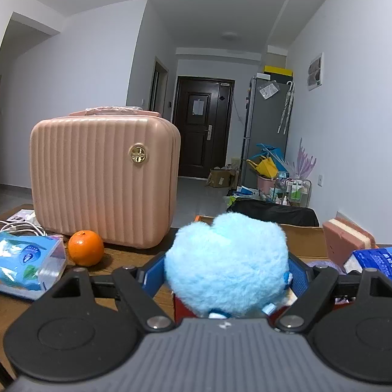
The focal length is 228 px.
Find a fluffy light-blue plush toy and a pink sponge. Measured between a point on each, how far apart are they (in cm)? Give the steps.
Fluffy light-blue plush toy: pixel (227, 261), depth: about 10.8 cm
Pink sponge: pixel (346, 243), depth: about 27.8 cm
Offset across the image: about 16.7 cm
Depth offset = 27.8 - 10.8 = 17.0 cm
Total distance = sqrt(offset across the image^2 + depth offset^2) = sqrt(16.7^2 + 17.0^2) = 23.8 cm
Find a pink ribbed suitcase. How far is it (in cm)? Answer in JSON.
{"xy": [106, 179], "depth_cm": 33.8}
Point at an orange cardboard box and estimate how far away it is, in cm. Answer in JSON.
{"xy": [304, 237], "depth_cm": 42.4}
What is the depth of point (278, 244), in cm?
12.0
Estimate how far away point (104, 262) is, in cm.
33.3
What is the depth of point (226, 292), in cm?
10.3
